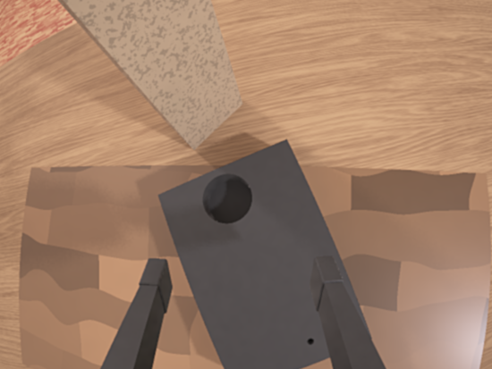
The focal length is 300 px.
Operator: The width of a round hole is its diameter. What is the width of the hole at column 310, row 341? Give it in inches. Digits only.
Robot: 0.2
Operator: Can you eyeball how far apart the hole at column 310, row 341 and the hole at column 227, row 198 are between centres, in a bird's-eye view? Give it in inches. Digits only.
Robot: 4.6
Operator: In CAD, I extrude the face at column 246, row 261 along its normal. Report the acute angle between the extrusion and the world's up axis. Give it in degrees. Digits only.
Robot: 0
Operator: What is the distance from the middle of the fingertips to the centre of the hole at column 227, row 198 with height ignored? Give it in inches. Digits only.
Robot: 2.0
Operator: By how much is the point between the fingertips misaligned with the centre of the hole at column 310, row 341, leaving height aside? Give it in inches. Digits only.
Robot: 2.6
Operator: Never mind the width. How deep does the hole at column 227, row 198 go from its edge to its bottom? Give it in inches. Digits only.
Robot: 0.8
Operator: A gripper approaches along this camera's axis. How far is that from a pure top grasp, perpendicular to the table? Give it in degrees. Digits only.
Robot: 15
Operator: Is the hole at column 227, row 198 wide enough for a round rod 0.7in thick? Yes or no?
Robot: yes
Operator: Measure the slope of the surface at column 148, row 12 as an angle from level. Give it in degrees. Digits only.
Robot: 90
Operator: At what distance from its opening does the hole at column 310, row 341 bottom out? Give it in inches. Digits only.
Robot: 0.3
